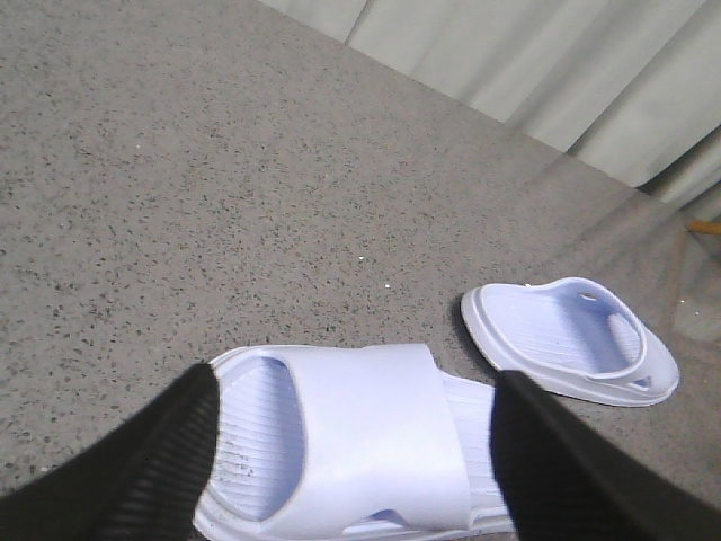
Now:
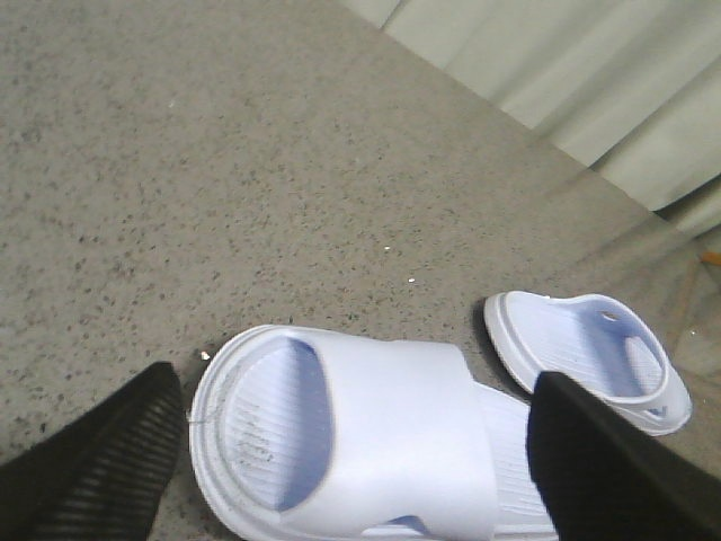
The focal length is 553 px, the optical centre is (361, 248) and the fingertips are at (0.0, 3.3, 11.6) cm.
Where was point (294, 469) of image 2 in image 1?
[275, 480]
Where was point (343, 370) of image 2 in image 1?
[313, 381]
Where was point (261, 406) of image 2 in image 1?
[238, 425]
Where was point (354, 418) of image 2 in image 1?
[325, 425]
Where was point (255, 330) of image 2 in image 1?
[229, 354]
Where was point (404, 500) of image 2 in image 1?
[378, 497]
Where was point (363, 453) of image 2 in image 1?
[334, 457]
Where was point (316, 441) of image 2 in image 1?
[295, 451]
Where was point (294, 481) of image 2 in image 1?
[275, 492]
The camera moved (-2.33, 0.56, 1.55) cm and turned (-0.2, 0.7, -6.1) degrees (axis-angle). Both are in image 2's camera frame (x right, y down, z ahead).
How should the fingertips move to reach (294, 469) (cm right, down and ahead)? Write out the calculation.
Same point in image 1: (275, 480)
Lens distortion: small
Without the rotation = (275, 480) rotated by (0.2, -0.7, 6.1) degrees = (244, 467)
Parallax in x = 244 - 294 = -50 px
Pixels from centre = 244 - 361 = -117 px
Depth = (focal length * move right - pixels from centre * move ahead) / parallax = (553 * (-2.33) - (-117) * 1.55) / (-50) = (-1288.49 - (-181.35)) / (-50) = -1107.14 / (-50) = 22.1 cm
Right of the camera = (x - centre x) * depth / focal length = (294 - 361) * 22.1 / 553 = -2.7 cm
Down from the camera = (y - centre y) * depth / focal length = (469 - 248) * 22.1 / 553 = 8.8 cm
Offset = (right, down, depth) - fingertips = (-2.7, 8.8, 22.1) - (0.0, 3.3, 11.6) = (-2.7, 5.5, 10.5) cm
Between the fingers? no
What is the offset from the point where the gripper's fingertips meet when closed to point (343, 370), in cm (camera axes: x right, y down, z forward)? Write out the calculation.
Same point in image 1: (313, 381)
Lens distortion: small
Without the rotation = (313, 381) rotated by (0.2, -0.7, 6.1) degrees = (292, 373)
Parallax in x = 292 - 343 = -51 px
Pixels from centre = 292 - 361 = -69 px
Depth = (focal length * move right - pixels from centre * move ahead) / parallax = (553 * (-2.33) - (-69) * 1.55) / (-51) = (-1288.49 - (-106.95)) / (-51) = -1181.54 / (-51) = 23.2 cm
Right of the camera = (x - centre x) * depth / focal length = (343 - 361) * 23.2 / 553 = -0.8 cm
Down from the camera = (y - centre y) * depth / focal length = (370 - 248) * 23.2 / 553 = 5.1 cm
Offset = (right, down, depth) - fingertips = (-0.8, 5.1, 23.2) - (0.0, 3.3, 11.6) = (-0.8, 1.8, 11.6) cm
Between the fingers? no
